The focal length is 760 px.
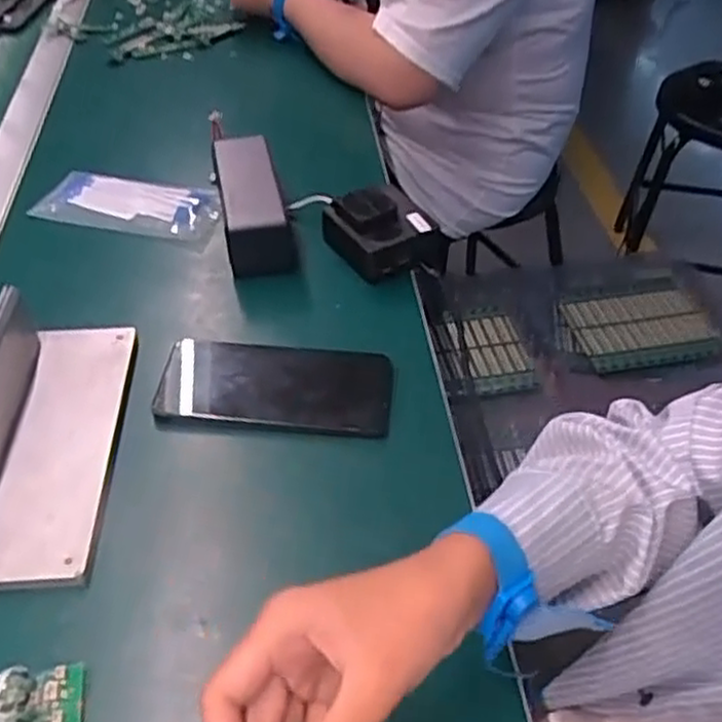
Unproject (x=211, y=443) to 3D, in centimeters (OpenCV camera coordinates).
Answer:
(-9.7, 5.3, 49.5)

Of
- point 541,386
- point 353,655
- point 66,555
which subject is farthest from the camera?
point 541,386

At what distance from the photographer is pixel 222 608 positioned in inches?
16.44

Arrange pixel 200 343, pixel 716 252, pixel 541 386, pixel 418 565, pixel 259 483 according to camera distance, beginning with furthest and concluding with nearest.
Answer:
pixel 716 252
pixel 541 386
pixel 200 343
pixel 259 483
pixel 418 565

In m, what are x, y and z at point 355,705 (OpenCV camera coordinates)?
(-0.002, 0.128, 0.285)

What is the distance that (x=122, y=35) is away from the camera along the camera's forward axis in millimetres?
860

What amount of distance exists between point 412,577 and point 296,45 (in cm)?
71.8

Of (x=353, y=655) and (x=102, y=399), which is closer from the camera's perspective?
(x=353, y=655)

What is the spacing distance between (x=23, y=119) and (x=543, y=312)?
724 mm

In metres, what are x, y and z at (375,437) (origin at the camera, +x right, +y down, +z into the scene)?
(0.009, 0.050, 0.502)

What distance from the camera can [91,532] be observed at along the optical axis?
437mm

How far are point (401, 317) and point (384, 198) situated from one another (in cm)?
10.7

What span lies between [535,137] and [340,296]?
54.5 centimetres

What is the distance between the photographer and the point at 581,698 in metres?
0.502

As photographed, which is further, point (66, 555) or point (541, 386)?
point (541, 386)

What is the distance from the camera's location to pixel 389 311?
55.5 centimetres

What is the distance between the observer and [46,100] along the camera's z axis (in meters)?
0.852

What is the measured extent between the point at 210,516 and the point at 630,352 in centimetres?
73.6

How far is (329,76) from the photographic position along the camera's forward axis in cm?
82.6

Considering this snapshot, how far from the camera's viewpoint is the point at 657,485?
39.5 cm

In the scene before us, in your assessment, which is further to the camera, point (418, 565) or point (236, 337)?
point (236, 337)

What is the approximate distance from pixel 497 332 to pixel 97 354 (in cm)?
63.5

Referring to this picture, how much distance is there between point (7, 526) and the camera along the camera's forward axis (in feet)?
1.442
